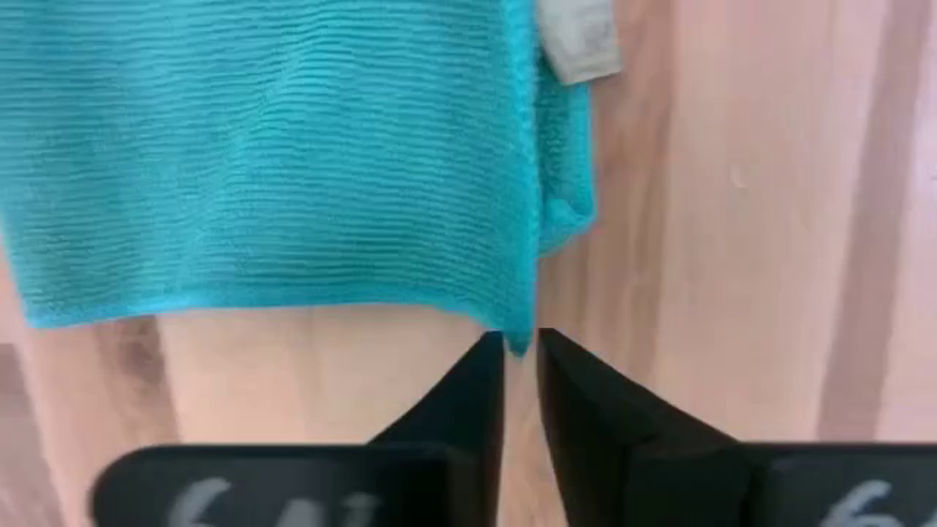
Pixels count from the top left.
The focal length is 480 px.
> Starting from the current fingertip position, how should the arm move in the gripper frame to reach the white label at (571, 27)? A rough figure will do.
Right by 1 centimeter; up by 7 centimeters; forward by 2 centimeters
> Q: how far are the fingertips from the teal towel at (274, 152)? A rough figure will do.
7 centimeters
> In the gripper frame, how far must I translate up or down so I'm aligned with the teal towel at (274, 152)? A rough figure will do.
Up by 4 centimeters
